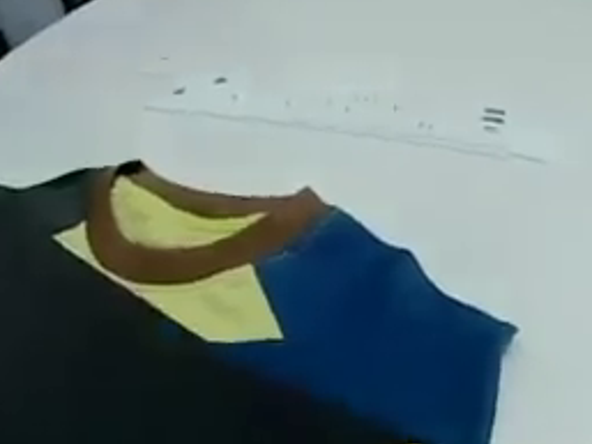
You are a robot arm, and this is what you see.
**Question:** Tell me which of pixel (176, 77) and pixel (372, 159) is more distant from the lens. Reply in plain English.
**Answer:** Out of pixel (176, 77) and pixel (372, 159), the one further from the camera is pixel (176, 77).

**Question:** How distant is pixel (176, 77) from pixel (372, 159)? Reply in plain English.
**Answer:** Pixel (176, 77) lies at a distance from pixel (372, 159) of about 21.5cm.

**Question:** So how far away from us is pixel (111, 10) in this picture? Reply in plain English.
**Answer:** The camera is separated from pixel (111, 10) by 65.0cm.

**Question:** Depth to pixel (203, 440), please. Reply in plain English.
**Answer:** Seen from the camera, pixel (203, 440) lies at a depth of 15.0cm.

